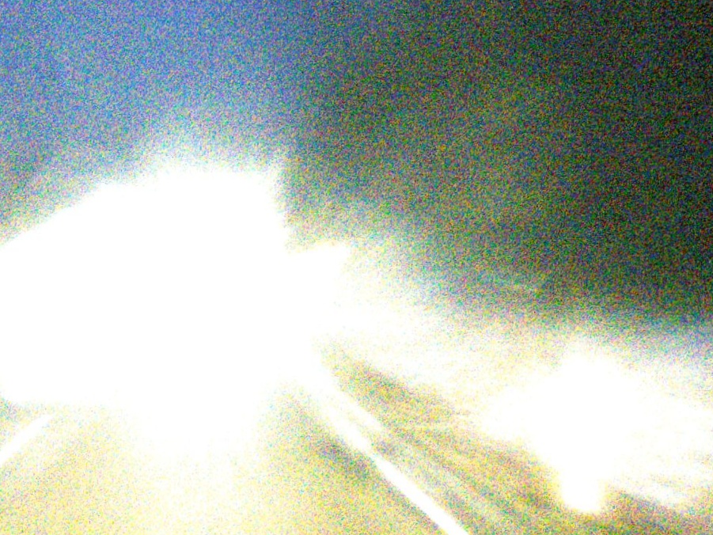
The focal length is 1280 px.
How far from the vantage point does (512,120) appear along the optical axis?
90.8 ft

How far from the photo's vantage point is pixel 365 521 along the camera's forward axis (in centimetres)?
839

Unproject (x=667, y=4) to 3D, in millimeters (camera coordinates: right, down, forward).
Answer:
(4015, -3264, 17224)

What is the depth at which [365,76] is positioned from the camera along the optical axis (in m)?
52.9

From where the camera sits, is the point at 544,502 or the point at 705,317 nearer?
the point at 544,502

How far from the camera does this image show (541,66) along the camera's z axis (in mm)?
23604

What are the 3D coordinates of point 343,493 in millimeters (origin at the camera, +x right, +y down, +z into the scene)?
(-97, 1605, 9569)

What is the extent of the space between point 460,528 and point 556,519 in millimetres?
625

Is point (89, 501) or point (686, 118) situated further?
point (686, 118)

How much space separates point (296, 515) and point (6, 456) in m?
3.46

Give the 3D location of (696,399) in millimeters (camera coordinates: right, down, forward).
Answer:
(2864, 1067, 11207)

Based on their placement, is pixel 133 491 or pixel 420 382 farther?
pixel 420 382

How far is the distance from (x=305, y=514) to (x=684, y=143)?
10.5 m

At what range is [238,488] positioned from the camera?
9469mm

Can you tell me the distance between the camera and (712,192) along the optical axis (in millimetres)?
15924

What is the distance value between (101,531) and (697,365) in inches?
249

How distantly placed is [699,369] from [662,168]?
6.65 meters

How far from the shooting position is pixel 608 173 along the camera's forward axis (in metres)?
22.0

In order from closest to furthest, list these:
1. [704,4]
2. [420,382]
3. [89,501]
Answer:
[89,501] → [704,4] → [420,382]

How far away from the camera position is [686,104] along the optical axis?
56.4ft

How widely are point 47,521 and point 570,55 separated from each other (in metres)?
16.8

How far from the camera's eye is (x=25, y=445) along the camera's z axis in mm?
11567

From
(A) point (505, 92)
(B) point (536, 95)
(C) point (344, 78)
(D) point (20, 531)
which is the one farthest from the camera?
(C) point (344, 78)
